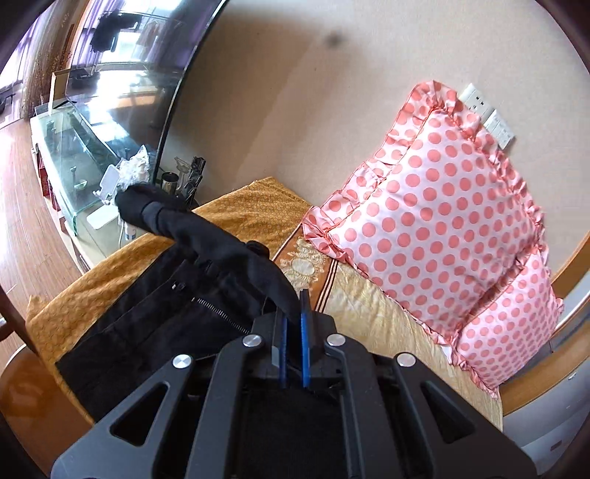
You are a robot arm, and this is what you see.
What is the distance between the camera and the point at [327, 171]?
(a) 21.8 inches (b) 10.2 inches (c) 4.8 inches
a
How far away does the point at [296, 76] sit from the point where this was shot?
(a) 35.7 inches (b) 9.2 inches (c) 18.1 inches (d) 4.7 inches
c
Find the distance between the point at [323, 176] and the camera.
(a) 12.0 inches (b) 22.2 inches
b
